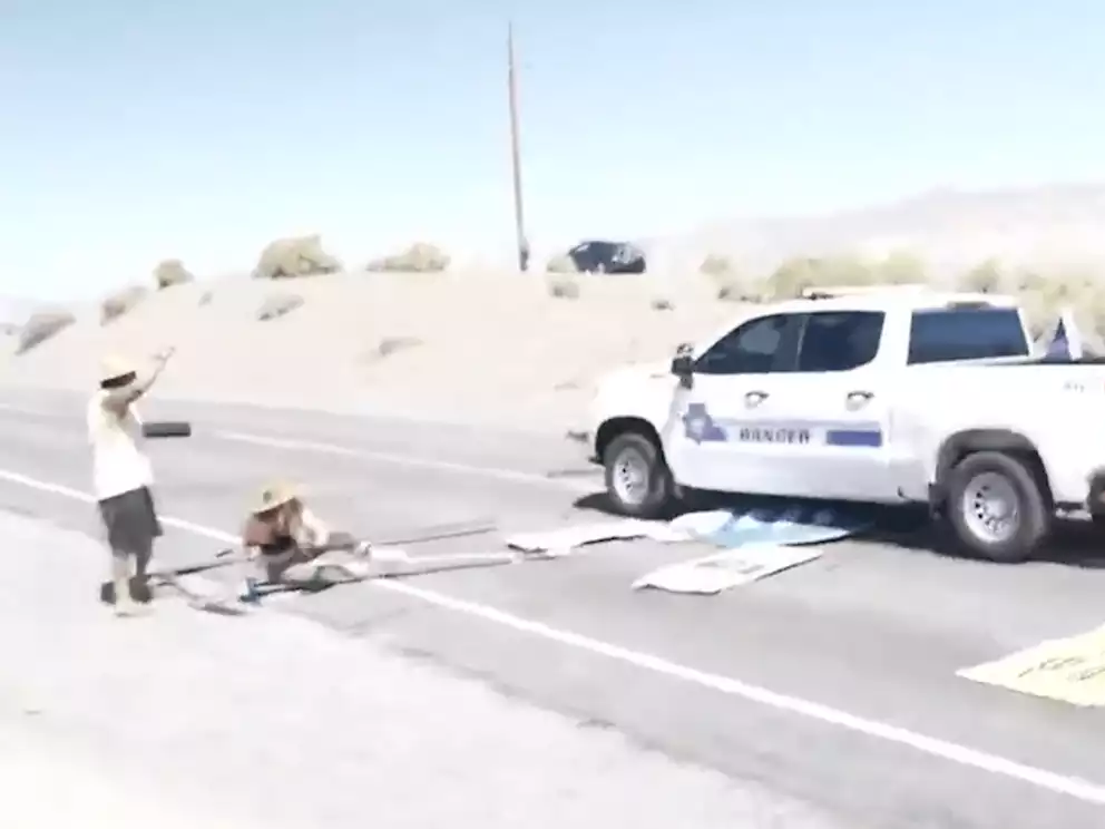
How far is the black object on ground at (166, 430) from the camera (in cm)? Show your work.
Edge pixels: (141, 430), (191, 429)
Physical size ≈ 35.9 cm
Size in pixels = √((191 − 141)² + (430 − 429)²) = 50 px
Focal length ≈ 1560 px
Depth = focal length × physical size / size in pixels = 1560 × 35.9 / 50 = 1120.1 cm
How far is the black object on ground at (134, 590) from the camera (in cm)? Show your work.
Edge pixels: (99, 593), (151, 590)
Physical size ≈ 34.0 cm
Size in pixels = √((151 − 99)² + (593 − 590)²) = 52 px
Depth = focal length × physical size / size in pixels = 1560 × 34.0 / 52 = 1020.0 cm
